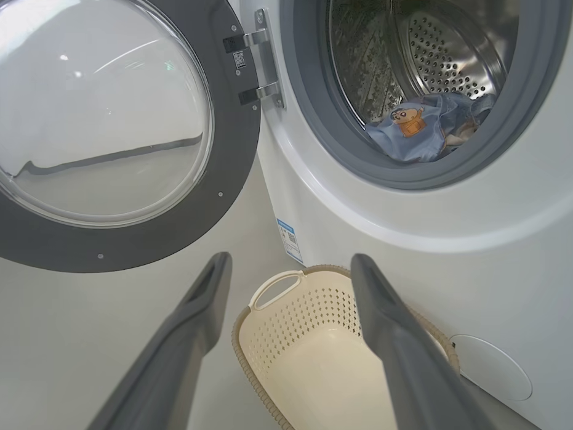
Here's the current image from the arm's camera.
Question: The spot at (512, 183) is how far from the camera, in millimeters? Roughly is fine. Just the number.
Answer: 288

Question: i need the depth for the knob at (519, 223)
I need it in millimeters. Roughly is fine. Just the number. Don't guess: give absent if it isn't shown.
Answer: absent

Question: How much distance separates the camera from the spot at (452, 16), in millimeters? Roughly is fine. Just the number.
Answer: 592

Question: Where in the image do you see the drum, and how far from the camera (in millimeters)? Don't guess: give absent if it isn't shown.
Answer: (442, 53), 636 millimeters

